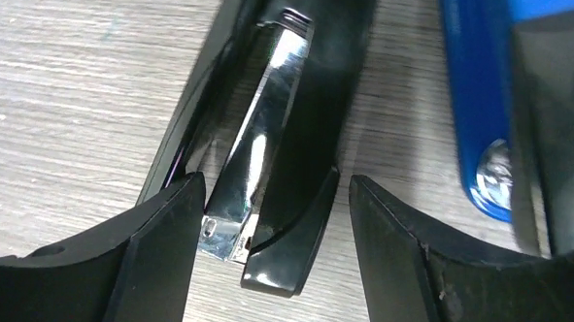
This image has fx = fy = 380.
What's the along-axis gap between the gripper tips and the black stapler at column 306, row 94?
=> Close to 11 mm.
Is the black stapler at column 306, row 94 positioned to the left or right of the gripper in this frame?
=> From what I can see, right.
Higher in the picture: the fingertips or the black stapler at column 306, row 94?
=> In the picture, the black stapler at column 306, row 94 appears higher than the fingertips.
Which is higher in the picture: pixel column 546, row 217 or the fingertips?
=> In the picture, the fingertips appear higher than pixel column 546, row 217.
